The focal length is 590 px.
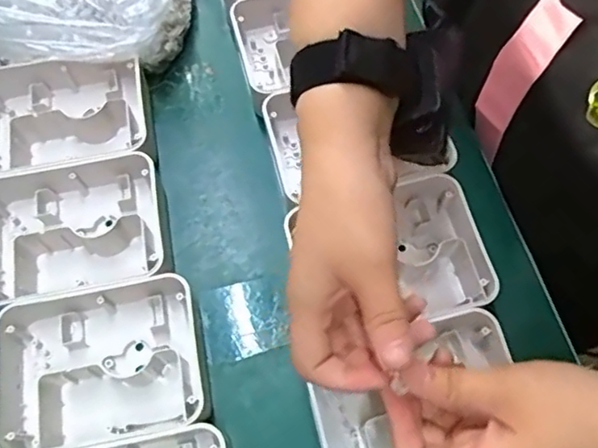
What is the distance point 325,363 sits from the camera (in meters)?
0.276

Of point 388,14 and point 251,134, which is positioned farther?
point 251,134

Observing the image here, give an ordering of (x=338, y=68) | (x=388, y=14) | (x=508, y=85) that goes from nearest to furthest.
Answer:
(x=338, y=68) < (x=388, y=14) < (x=508, y=85)

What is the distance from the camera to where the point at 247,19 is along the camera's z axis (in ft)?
1.597

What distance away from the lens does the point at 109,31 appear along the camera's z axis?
0.430 m

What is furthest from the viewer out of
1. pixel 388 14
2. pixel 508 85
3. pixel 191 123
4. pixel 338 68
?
pixel 191 123

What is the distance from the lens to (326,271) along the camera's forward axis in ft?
0.883

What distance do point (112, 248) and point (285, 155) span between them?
149 mm

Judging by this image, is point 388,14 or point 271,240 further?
point 271,240

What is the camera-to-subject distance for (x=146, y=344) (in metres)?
0.399

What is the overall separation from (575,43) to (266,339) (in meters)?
0.265

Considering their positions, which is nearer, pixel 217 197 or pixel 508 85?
pixel 508 85

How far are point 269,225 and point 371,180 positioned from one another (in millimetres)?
188

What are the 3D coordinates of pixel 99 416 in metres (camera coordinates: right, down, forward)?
(-0.132, 0.128, 0.385)

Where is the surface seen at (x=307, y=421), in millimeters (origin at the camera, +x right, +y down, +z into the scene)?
(6, 134, 396)

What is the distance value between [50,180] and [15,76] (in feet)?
0.337

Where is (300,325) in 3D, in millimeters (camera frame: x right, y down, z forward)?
(1, 48, 276)

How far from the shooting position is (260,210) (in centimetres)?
45.2

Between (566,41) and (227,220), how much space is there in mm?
256

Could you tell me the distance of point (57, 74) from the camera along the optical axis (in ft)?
1.547

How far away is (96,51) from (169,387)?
0.825 feet

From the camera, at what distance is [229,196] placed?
457mm

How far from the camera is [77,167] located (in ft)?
1.388
